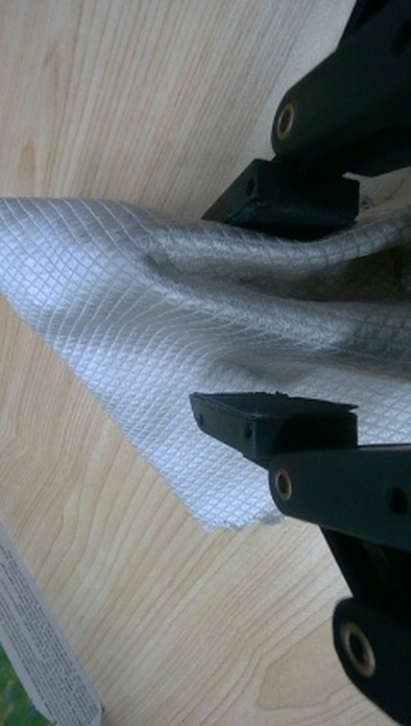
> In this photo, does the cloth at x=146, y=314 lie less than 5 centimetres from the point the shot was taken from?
no
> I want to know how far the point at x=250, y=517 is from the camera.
~14 centimetres
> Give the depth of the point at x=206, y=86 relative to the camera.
~12 centimetres
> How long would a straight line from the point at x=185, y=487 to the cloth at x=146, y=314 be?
~8 centimetres
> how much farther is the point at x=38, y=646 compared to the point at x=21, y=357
~4 centimetres
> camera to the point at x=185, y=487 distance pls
~14 centimetres
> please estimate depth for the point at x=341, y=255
~8 centimetres
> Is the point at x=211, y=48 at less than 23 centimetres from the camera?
yes
